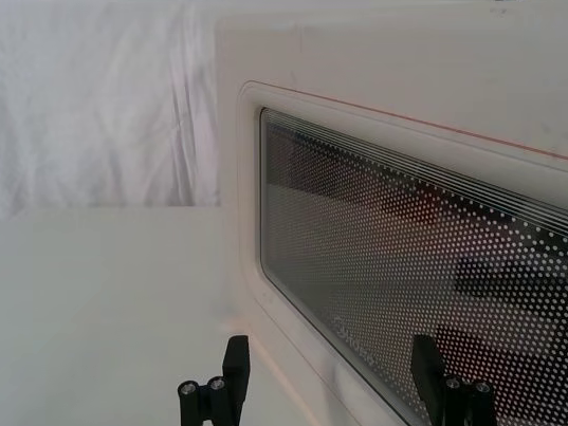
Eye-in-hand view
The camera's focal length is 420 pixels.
Depth of the spot at (211, 49) from the viewer (millimetres)? Leave out the unit. Answer: 625
How far from the spot at (211, 49) is the spot at (346, 103) (millimetres)? Leave out the unit. Answer: 497
Which one is closer to the lens, the spot at (454, 388) or the spot at (208, 8), in this image? Answer: spot at (454, 388)
How far into the scene is the spot at (346, 103), counting from the camera (millimetres)? Leave out the unit. Answer: 189
Do you think the spot at (492, 68) or the spot at (363, 189) is closer to the camera? Answer: spot at (492, 68)
